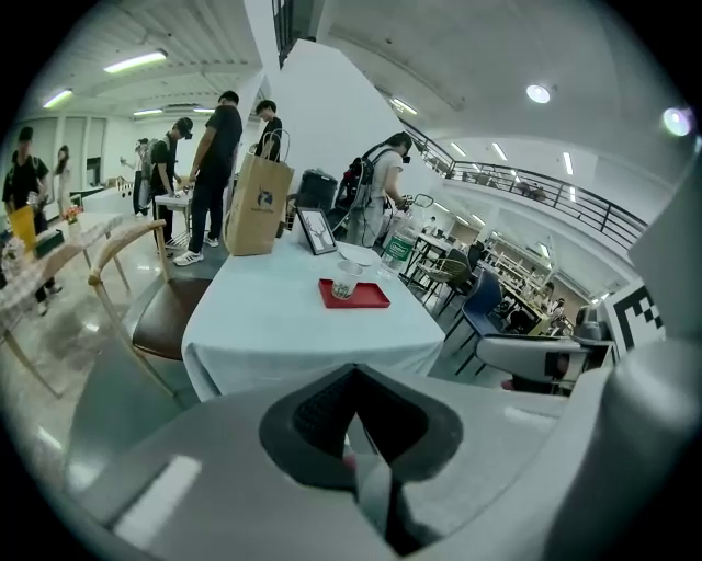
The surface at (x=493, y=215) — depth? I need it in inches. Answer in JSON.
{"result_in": 133.8}
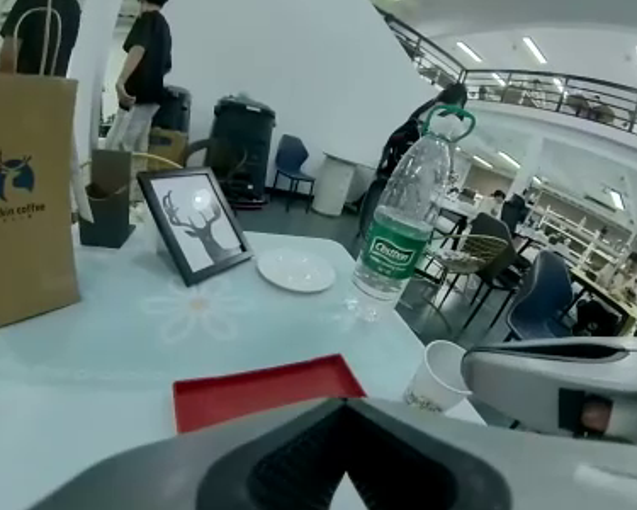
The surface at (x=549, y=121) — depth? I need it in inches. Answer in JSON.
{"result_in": 114.7}
